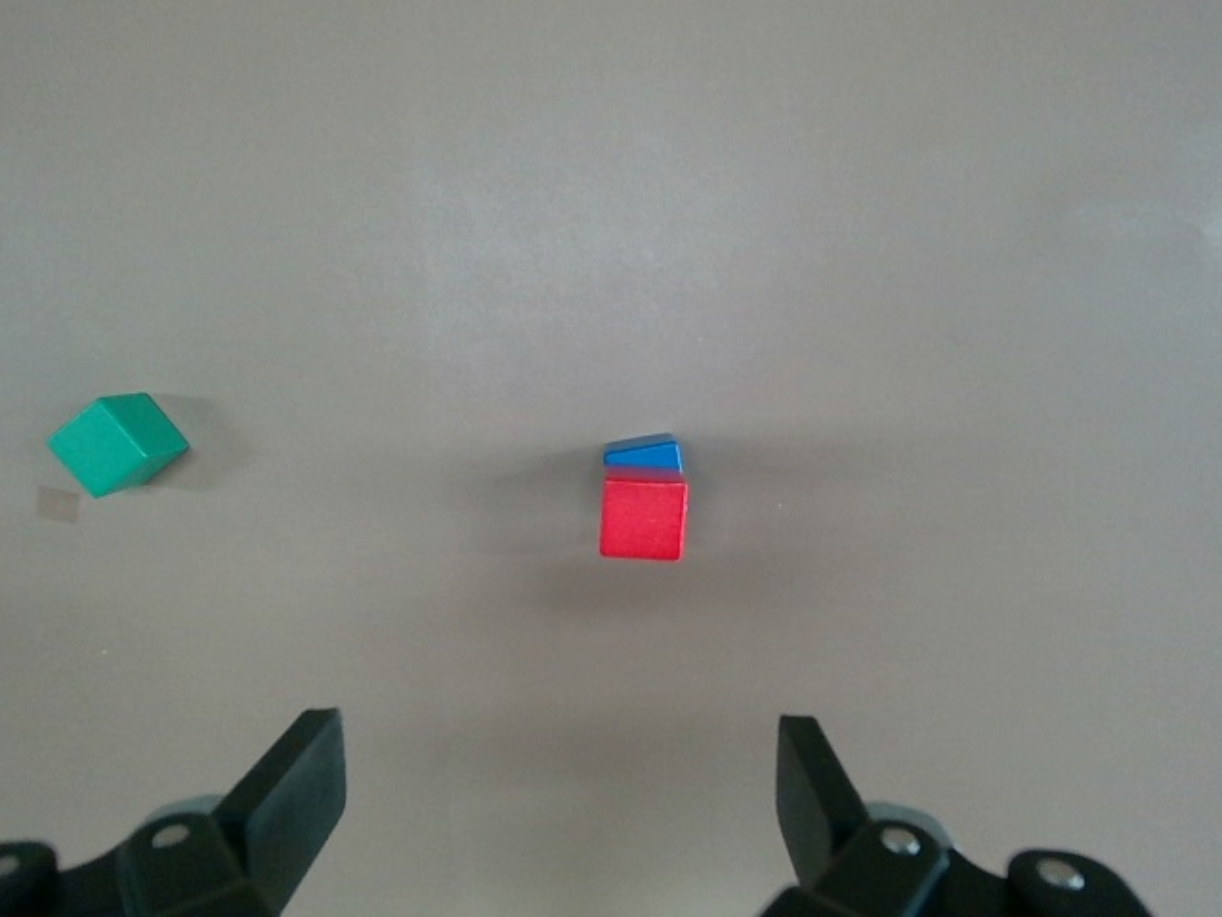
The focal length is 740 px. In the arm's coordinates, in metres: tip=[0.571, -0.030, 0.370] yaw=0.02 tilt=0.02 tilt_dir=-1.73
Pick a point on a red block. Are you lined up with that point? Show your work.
Red block: at (642, 497)
Spot straight below the gripper: (598, 472)
Error right in the image ~ 0.028 m
Error up in the image ~ 0.000 m
Image right, in the arm's axes = (cos(yaw), sin(yaw)) = (cos(0.02), sin(0.02)) = (1.000, 0.020)
Image up, in the arm's axes = (-sin(yaw), cos(yaw)) = (-0.020, 1.000)
Move = error right * image right + error up * image up = 0.028 * (1.000, 0.020) + 0.000 * (-0.020, 1.000) = (0.028, 0.001) m
Goal = tip + move = (0.571, -0.030) + (0.028, 0.001) = (0.599, -0.029) m
Distance to move = sqrt(0.028**2 + 0.001**2) = 0.028 m
Lined up (within 0.02 m)? 0.028 >= 0.02, so no
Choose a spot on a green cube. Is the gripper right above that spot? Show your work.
Green cube: at (121, 440)
Spot straight below the gripper: (598, 472)
Error right in the image ~ -0.310 m
Error up in the image ~ 0.032 m
Image right, in the arm's axes = (cos(yaw), sin(yaw)) = (cos(0.02), sin(0.02)) = (1.000, 0.020)
Image up, in the arm's axes = (-sin(yaw), cos(yaw)) = (-0.020, 1.000)
Move = error right * image right + error up * image up = -0.310 * (1.000, 0.020) + 0.032 * (-0.020, 1.000) = (-0.311, 0.026) m
Goal = tip + move = (0.571, -0.030) + (-0.311, 0.026) = (0.260, -0.004) m
Distance to move = sqrt((-0.311)**2 + 0.026**2) = 0.312 m
Lined up (within 0.02 m)? 0.312 >= 0.02, so no
